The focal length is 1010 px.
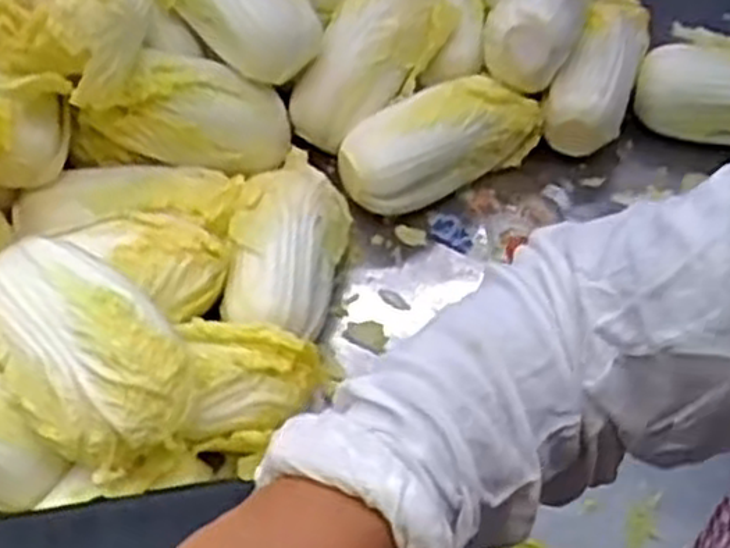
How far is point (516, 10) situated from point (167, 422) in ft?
1.133

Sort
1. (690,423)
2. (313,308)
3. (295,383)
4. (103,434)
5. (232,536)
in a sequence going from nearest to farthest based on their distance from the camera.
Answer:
(232,536), (690,423), (103,434), (295,383), (313,308)

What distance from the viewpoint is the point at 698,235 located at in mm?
328

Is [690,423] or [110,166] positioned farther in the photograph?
[110,166]

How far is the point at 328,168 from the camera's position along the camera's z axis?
0.701 meters

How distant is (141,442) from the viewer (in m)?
0.499

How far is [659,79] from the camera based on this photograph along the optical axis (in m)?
0.683

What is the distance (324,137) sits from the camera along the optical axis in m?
0.715

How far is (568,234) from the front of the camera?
39.2 cm

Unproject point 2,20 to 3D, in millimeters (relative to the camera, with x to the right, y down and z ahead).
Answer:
(-203, -142, 564)

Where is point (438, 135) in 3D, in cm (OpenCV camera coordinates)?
(4.9, -9.3, 67.3)

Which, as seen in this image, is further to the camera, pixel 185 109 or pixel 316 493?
pixel 185 109

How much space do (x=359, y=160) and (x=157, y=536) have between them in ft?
1.046

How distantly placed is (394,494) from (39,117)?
41.2 cm

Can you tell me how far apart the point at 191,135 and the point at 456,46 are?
7.50 inches

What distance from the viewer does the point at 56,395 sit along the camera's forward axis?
503 mm

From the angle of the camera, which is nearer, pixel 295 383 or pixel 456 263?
pixel 295 383

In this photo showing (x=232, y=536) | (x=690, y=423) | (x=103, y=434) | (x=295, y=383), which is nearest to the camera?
(x=232, y=536)

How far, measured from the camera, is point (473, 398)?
1.123 feet

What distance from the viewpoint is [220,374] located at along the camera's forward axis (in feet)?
1.849

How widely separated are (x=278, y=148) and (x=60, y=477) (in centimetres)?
27.5

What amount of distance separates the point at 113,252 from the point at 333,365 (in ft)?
0.502

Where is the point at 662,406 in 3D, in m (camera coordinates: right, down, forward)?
(0.105, 0.047, 0.357)
